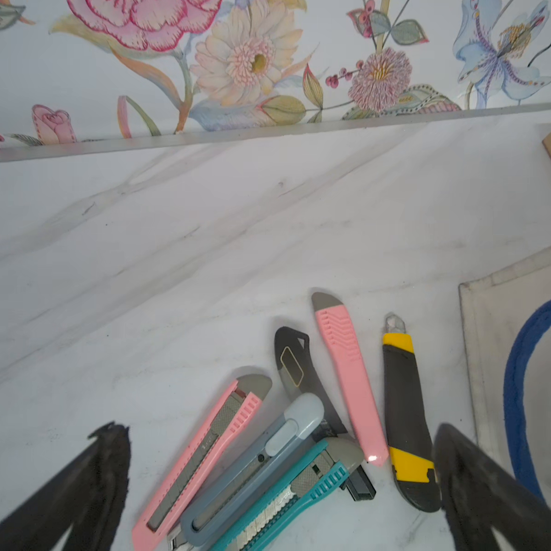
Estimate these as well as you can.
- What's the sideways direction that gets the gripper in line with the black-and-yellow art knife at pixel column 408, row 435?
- right
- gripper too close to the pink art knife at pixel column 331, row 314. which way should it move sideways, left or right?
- left
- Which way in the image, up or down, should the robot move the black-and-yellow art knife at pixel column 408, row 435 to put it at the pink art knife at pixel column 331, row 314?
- up
